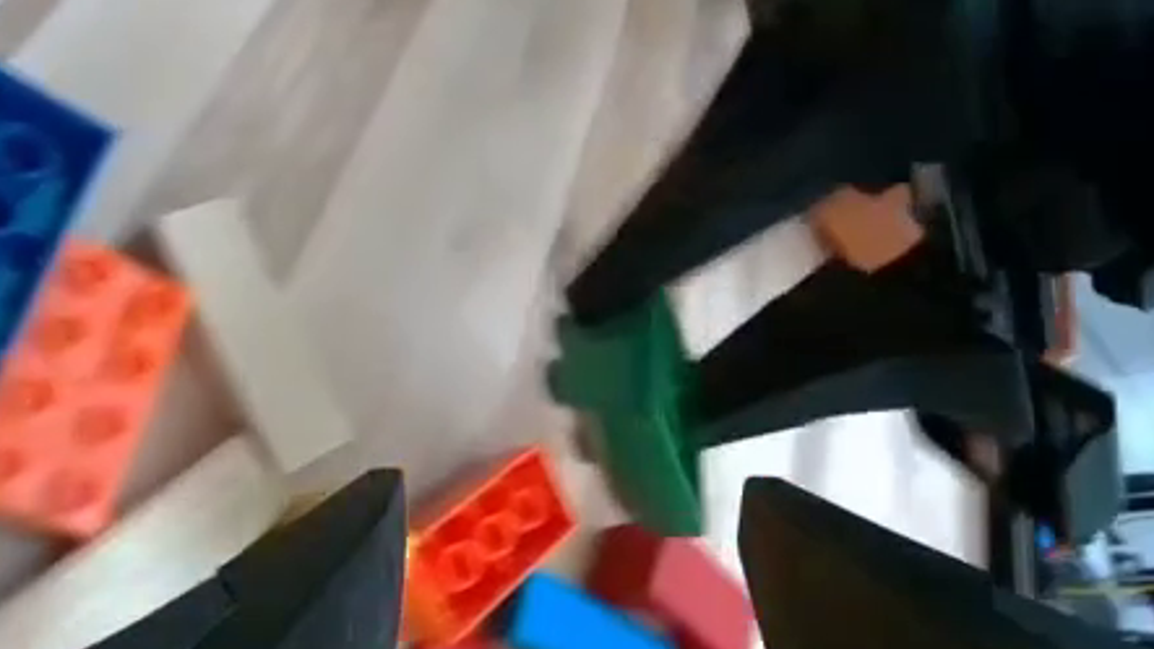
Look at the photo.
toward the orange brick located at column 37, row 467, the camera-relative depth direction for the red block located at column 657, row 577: closer
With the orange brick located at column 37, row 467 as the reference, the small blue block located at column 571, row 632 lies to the right in the picture.
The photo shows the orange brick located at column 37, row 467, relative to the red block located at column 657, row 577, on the left.
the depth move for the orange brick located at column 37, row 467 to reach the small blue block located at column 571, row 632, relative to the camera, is farther
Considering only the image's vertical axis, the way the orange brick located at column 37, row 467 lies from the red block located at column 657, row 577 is up.
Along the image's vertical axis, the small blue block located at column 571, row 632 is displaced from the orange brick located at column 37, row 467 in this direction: down.
